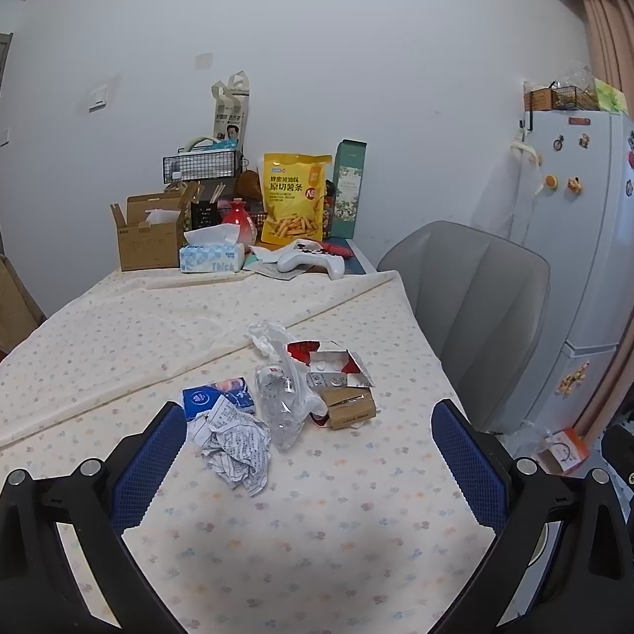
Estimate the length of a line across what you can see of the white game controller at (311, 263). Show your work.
Actual size ≈ 15.3 cm
Opposite edges: (279, 258), (344, 268)
Size in pixels = sqrt((344 - 279)^2 + (268 - 258)^2) = 66 px
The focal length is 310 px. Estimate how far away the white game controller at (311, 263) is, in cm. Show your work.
Distance = focal length * actual size / size in pixels = 310 * 15.3 / 66 = 71.9 cm
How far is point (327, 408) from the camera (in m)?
0.29
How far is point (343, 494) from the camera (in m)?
0.24
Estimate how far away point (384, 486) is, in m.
0.25
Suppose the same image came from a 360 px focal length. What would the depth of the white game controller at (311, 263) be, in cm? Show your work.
Distance = focal length * actual size / size in pixels = 360 * 15.3 / 66 = 83.5 cm
